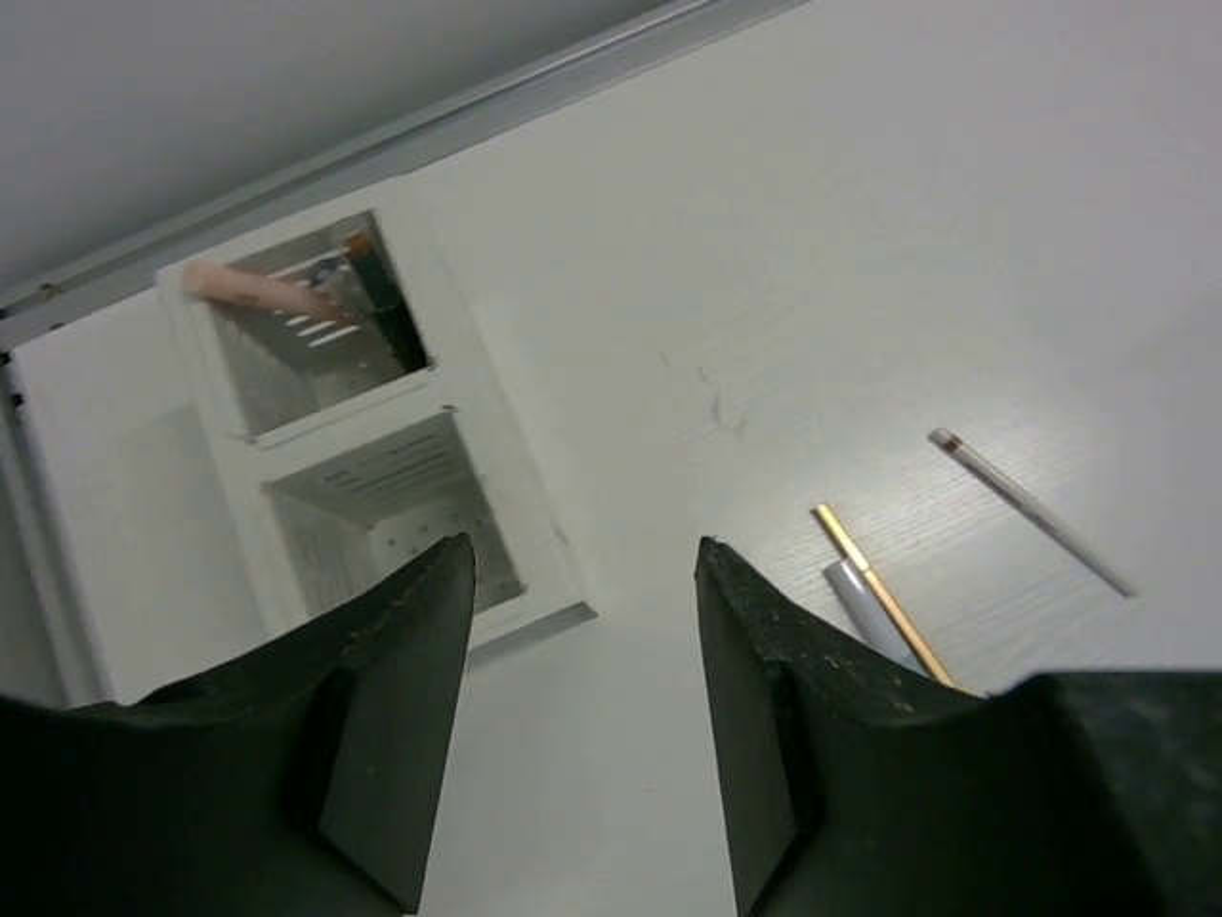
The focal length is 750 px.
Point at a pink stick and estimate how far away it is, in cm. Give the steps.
Pixel: (258, 291)
Edge pixels: (182, 275), (341, 307)
Span in pixels = √((341 − 182)² + (307 − 275)²) = 162 px
Real span ≈ 6.4 cm
Depth = focal length × real span ÷ span in pixels = 750 × 6.4 ÷ 162 = 29.6 cm
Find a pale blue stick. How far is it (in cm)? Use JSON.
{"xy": [863, 608], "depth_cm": 37.6}
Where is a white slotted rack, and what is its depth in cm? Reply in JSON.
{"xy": [241, 463], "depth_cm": 27.4}
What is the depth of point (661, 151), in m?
0.449
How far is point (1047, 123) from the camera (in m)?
0.443
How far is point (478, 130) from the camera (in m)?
0.465
